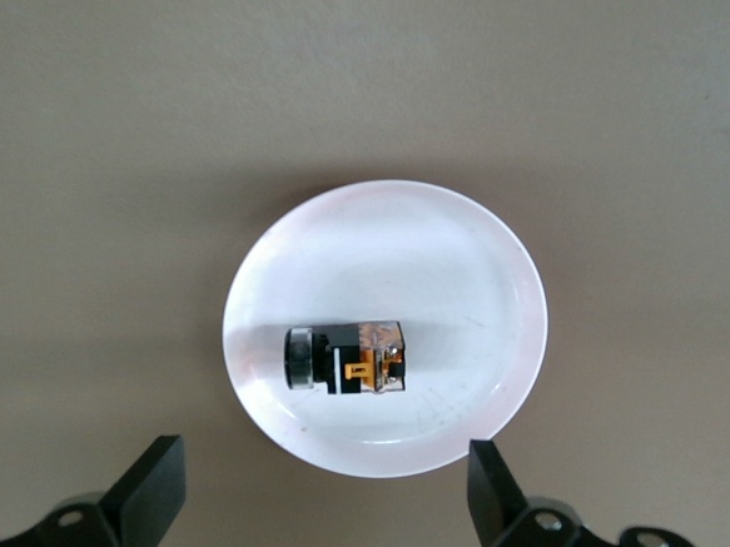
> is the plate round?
Yes, it's round.
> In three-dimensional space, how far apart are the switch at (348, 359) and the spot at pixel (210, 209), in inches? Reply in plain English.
Around 4.4 inches.
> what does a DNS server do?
It translates domain names into IP addresses.
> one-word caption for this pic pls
Component
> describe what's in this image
A black and orange electrical part with a clear section lies on a white plate, with two dark gripper fingers at the bottom edge.
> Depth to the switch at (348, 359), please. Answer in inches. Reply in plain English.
About 10.2 inches.
